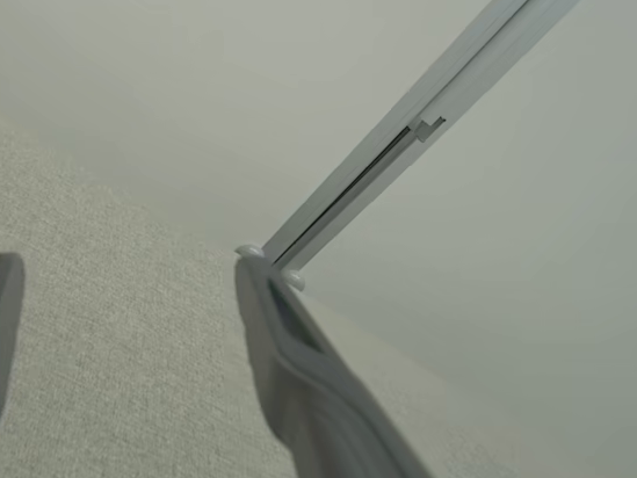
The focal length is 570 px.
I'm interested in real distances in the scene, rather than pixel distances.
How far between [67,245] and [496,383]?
0.783m

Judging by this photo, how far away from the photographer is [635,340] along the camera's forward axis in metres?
0.911

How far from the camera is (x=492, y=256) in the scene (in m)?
0.824

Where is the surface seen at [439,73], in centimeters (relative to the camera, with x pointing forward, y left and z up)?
(68.5, -12.6, 18.2)

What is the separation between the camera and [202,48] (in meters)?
0.626

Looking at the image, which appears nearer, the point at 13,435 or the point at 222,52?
the point at 13,435

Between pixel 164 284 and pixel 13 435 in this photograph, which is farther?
pixel 164 284

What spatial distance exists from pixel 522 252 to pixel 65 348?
0.690 meters

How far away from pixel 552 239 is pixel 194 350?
0.624 metres

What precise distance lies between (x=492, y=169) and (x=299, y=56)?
0.271 metres

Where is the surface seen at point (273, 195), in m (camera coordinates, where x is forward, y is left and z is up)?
(0.737, 0.058, 0.055)

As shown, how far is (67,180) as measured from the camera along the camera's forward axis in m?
0.346

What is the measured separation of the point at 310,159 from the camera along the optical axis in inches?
28.29

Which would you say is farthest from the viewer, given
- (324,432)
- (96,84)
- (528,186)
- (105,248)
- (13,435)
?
(528,186)

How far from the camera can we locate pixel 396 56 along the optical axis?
66.9cm

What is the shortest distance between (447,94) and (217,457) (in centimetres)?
54.9

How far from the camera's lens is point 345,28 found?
0.644 meters

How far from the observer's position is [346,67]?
2.187 feet

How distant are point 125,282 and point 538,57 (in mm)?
559

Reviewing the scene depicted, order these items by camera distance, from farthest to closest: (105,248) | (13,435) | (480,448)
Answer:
(480,448)
(105,248)
(13,435)

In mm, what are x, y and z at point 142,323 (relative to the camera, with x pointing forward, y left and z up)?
(286, 90, -45)

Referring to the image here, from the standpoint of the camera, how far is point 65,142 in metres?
0.655

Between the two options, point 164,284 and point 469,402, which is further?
point 469,402
